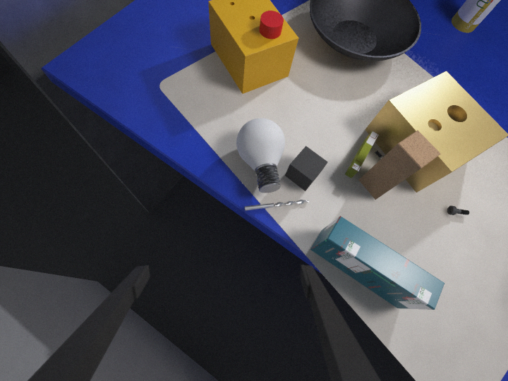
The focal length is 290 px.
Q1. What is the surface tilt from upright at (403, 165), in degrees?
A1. 0

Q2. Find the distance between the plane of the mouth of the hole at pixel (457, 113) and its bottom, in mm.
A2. 16

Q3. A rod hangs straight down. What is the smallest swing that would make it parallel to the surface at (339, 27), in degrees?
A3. 89

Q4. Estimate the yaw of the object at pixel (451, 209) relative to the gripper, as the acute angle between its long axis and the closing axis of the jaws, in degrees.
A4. 7

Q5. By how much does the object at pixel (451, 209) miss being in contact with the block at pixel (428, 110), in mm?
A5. 35

